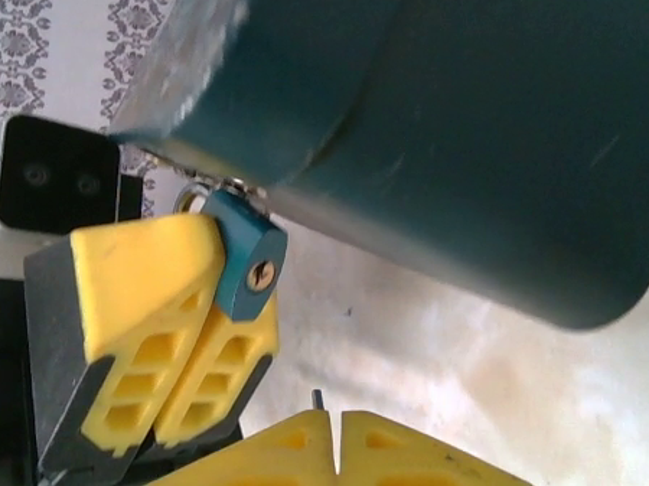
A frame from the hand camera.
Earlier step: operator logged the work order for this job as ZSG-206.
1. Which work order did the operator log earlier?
ZSG-206
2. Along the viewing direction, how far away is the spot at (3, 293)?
About 0.172 m.
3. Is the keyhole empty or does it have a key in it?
The keyhole is empty, with no key in it.
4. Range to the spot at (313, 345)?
About 0.312 m.
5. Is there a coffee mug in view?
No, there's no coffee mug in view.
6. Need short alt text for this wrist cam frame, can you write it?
Yellow gripper fingers beside a small teal lock hanging next to a large dark green object.
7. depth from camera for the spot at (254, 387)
About 0.169 m.
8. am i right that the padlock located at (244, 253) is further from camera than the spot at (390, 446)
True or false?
True.
